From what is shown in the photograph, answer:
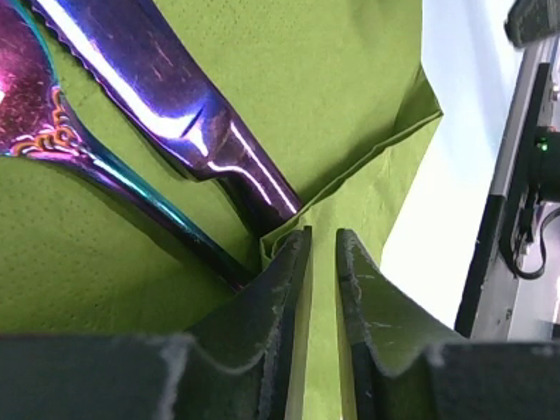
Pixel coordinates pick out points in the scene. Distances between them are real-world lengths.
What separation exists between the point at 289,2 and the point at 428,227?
6.36 inches

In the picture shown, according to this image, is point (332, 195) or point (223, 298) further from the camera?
point (332, 195)

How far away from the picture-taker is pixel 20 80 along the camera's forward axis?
0.288ft

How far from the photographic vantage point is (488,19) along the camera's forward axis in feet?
1.089

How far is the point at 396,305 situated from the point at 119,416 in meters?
0.065

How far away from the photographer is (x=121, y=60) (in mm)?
103

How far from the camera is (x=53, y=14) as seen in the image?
9.1 centimetres

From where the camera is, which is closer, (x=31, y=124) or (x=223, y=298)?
(x=31, y=124)

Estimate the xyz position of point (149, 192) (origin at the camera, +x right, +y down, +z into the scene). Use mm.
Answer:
(-25, -4, 111)

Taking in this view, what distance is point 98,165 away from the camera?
101mm

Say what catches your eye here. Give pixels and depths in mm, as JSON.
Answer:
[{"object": "iridescent blue-purple knife", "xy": [136, 65], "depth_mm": 106}]

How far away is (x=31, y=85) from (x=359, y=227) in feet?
0.402

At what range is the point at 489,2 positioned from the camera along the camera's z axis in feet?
1.074

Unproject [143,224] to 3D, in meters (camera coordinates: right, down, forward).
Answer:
(-0.027, 0.003, 0.115)

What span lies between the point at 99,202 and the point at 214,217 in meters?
0.034

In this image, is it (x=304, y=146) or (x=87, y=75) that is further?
(x=304, y=146)

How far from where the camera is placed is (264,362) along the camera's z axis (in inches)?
2.64

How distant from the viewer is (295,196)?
0.155m
